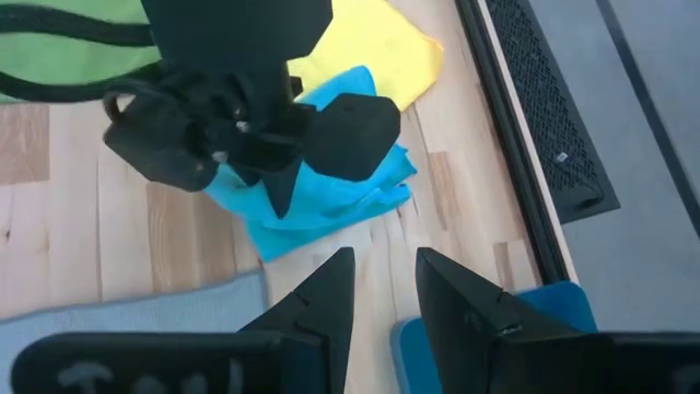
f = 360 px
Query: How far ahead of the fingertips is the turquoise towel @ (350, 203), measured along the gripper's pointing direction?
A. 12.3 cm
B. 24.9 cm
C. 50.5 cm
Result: B
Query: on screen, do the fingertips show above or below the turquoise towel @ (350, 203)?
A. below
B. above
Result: A
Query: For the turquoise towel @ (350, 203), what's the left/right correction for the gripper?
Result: Left 1.3 cm
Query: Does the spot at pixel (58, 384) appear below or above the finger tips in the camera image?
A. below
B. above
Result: A
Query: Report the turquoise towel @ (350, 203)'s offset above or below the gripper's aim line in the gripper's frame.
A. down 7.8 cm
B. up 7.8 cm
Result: A
